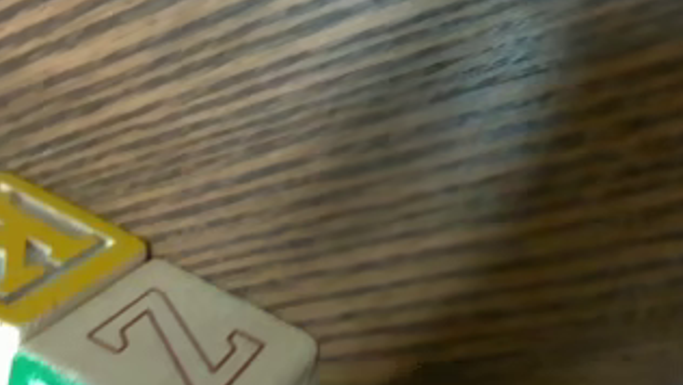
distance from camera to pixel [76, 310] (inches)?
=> It's 3.7 in away.
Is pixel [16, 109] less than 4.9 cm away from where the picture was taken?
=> No
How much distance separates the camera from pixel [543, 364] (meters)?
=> Around 0.095 m.
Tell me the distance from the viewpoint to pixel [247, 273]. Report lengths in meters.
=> 0.106 m or so.
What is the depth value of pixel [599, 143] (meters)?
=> About 0.085 m.
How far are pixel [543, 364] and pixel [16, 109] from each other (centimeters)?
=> About 8.9 cm.
